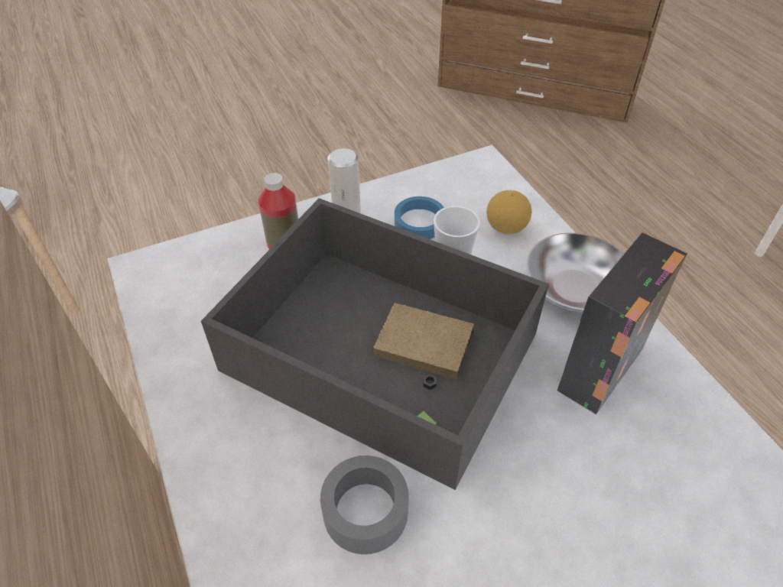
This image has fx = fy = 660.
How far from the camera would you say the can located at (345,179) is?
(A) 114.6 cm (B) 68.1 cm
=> A
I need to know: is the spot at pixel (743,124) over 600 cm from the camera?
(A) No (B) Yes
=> A
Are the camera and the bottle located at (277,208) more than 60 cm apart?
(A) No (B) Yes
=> B
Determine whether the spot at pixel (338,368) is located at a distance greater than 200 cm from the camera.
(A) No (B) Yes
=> A
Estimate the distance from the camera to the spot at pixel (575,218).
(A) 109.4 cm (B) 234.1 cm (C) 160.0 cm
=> B
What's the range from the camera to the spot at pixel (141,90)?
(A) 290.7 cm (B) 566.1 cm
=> A
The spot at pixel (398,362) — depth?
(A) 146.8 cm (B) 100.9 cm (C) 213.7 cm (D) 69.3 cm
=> B
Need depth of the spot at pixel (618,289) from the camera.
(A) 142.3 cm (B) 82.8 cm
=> B
